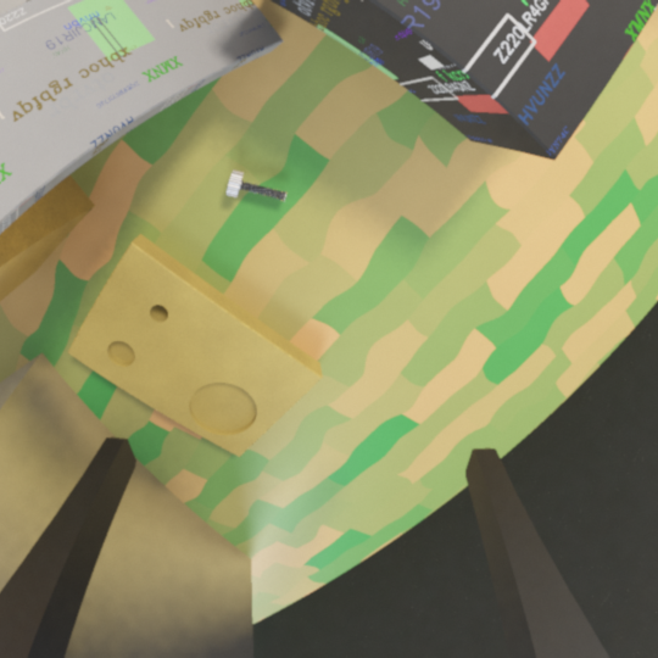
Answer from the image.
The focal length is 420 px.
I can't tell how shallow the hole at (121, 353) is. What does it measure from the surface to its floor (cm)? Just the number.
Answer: 0.5
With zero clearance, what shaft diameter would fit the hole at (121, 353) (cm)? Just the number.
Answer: 1.3
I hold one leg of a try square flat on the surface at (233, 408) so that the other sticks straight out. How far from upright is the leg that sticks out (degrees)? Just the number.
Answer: 0
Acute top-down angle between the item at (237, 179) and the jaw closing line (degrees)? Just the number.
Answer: 18
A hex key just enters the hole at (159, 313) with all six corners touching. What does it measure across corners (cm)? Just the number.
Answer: 0.8
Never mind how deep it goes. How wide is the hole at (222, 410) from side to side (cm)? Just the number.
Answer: 3.1
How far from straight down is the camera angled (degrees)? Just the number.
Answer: 30
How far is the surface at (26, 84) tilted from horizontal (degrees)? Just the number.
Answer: 47
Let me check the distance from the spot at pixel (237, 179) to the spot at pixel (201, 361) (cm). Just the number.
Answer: 7.5
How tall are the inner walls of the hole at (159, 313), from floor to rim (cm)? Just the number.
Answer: 1.0
